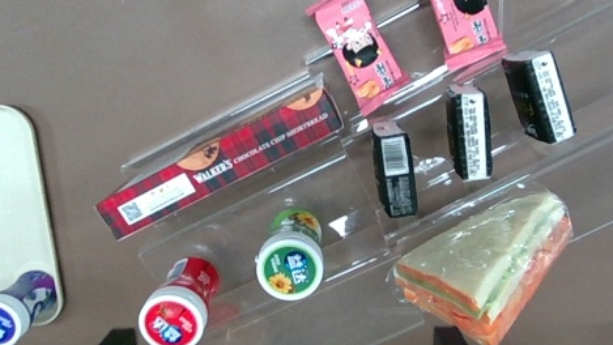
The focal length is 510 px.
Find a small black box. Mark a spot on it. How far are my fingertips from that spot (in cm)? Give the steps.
Where the fingertips would meet: pixel (290, 331), depth: about 15.5 cm
Small black box: pixel (392, 152), depth: about 41.2 cm
Forward = object depth - fingertip depth = 41.2 - 15.5 = 25.7 cm
Right of the fingertips: about 6.7 cm
Down from the fingertips: about -5.9 cm
Distance = sqrt(forward^2 + right^2 + down^2) = sqrt(25.7^2 + 6.7^2 + (-5.9)^2) = 27.2 cm
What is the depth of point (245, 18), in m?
0.530
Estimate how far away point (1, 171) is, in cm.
56.7
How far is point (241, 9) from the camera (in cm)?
52.8
